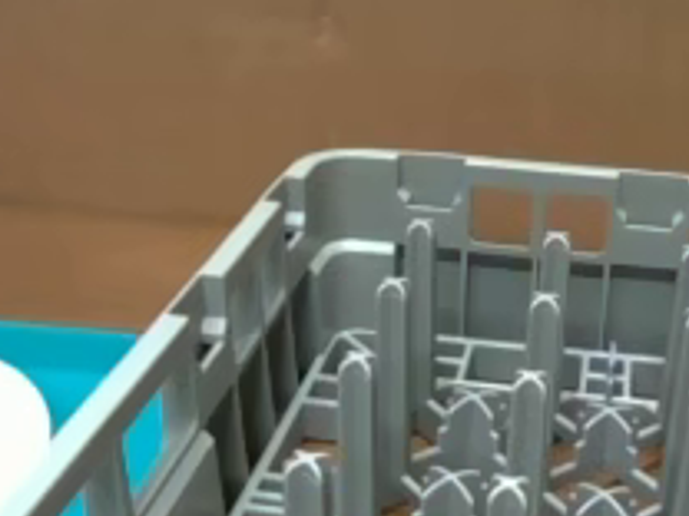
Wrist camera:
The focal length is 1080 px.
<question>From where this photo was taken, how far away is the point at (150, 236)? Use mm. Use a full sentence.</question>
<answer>The point at (150, 236) appears at a camera distance of 646 millimeters.</answer>
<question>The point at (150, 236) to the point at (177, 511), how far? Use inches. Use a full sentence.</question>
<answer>The 3D distance between the point at (150, 236) and the point at (177, 511) comes to 13.2 inches.</answer>
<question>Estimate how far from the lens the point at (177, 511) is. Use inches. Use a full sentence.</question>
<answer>The distance from the camera to the point at (177, 511) is 13.0 inches.</answer>
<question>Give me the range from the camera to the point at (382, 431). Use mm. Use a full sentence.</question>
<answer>From where the picture was taken, the point at (382, 431) is about 398 millimeters away.</answer>
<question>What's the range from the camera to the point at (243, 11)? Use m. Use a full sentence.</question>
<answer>From where the picture was taken, the point at (243, 11) is about 0.606 meters away.</answer>
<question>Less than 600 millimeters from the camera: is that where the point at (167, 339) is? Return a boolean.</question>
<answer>true</answer>
